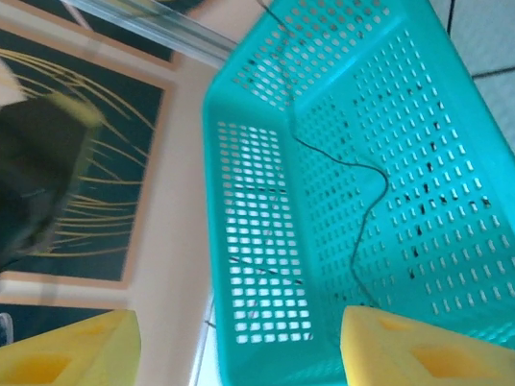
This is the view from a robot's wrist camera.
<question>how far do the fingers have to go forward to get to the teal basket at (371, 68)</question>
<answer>Estimated 33.1 cm.</answer>
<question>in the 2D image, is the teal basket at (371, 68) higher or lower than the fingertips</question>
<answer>The teal basket at (371, 68) is higher in the 2D image.</answer>
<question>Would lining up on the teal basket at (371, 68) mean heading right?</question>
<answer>yes</answer>
